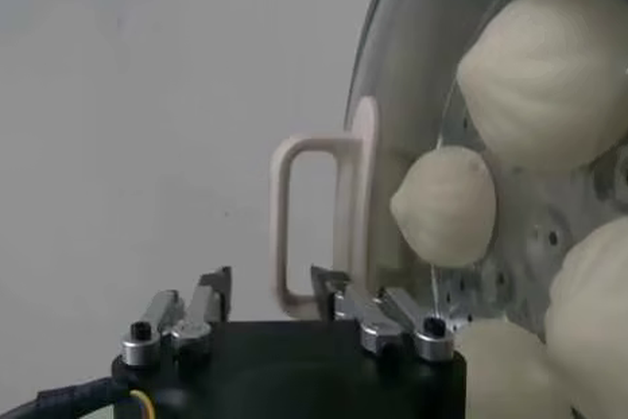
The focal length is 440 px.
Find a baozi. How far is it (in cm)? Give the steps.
Pixel: (550, 59)
Endpoints: (508, 4), (608, 149)
Apparent span = sqrt((608 - 508)**2 + (149 - 4)**2) = 176 px
True span ~ 7.3 cm
Distance = focal length * true span / apparent span = 440 * 7.3 / 176 = 18.2 cm
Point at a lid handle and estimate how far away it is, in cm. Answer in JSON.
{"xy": [298, 222], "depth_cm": 55.1}
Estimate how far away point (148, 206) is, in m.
0.544
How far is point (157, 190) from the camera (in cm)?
54.1
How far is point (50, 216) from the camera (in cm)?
54.3
